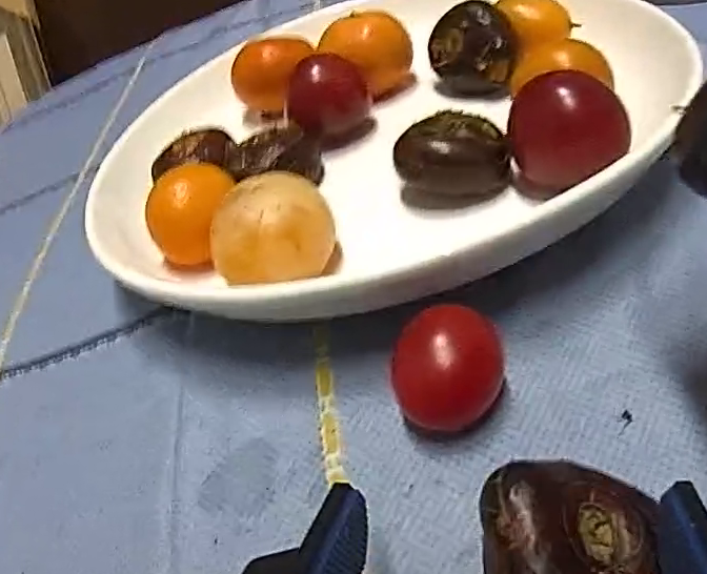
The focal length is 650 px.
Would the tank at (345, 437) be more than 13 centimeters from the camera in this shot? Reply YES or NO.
I don't see any tank in this image.
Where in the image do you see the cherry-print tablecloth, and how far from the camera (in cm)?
I don't see any cherry-print tablecloth in this image.
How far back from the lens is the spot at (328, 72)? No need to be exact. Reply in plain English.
Around 26 centimeters.
